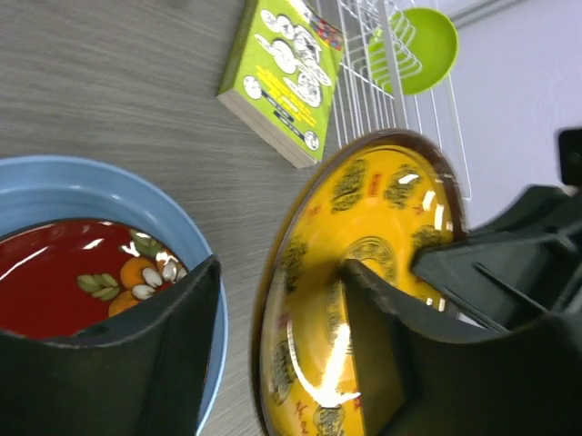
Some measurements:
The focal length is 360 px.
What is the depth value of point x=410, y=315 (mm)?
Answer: 85 millimeters
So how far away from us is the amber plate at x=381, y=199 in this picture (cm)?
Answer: 16.2 centimeters
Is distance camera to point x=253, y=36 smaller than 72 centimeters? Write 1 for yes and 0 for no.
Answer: 1
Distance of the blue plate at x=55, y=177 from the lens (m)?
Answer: 0.190 meters
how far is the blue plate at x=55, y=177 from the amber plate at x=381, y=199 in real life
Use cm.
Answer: 17.1 centimeters
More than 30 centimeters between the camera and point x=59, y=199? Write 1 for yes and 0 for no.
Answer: 0
